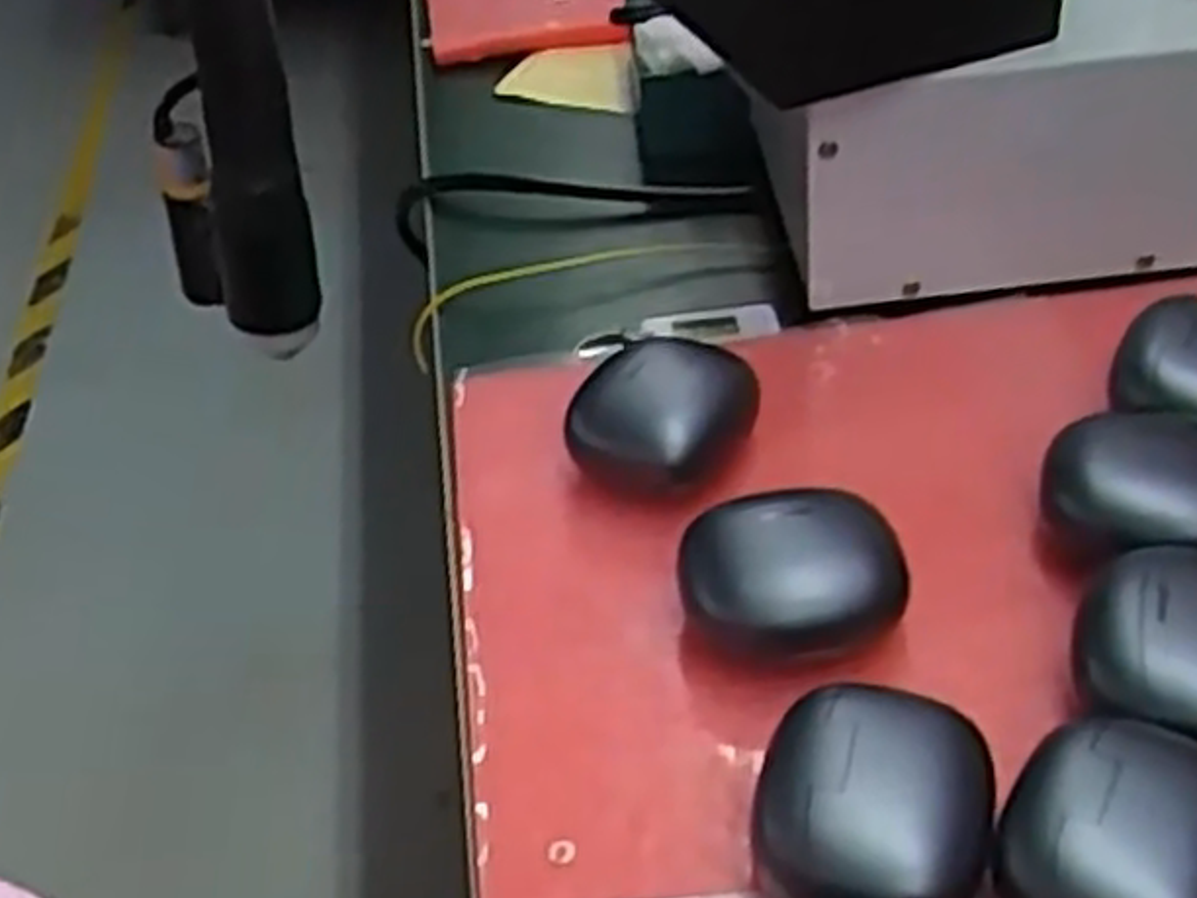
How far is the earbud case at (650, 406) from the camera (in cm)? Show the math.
Opposite edges: (565, 414), (757, 414)
Physical size ≈ 5.8 cm
Apparent size = 757 - 565 = 192 px
Focal length ≈ 1460 px
Depth = focal length × physical size / apparent size = 1460 × 5.8 / 192 = 44.1 cm
